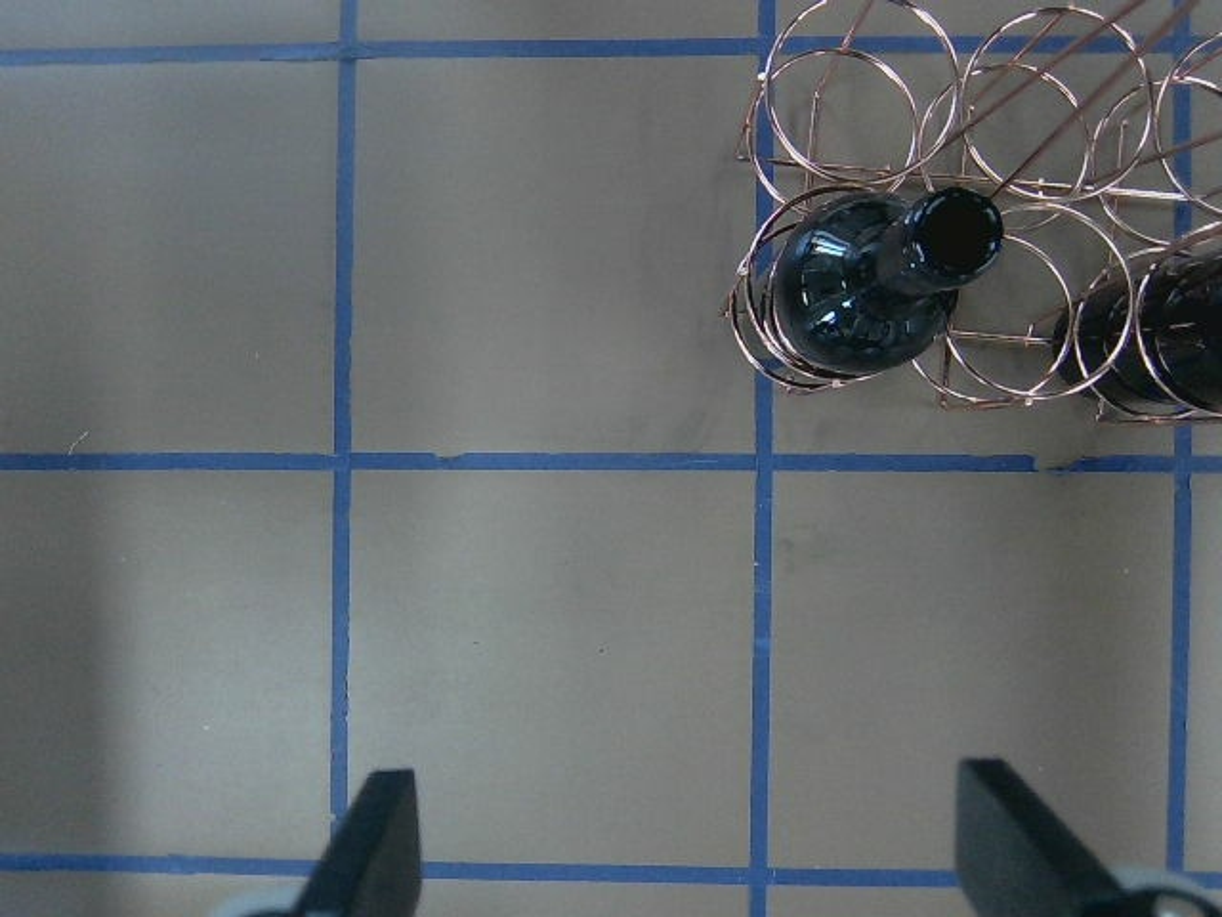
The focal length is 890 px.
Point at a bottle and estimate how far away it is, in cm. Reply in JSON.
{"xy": [871, 272], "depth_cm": 30.7}
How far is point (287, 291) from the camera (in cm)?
51.5
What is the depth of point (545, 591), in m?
0.513
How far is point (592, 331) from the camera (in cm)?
51.1
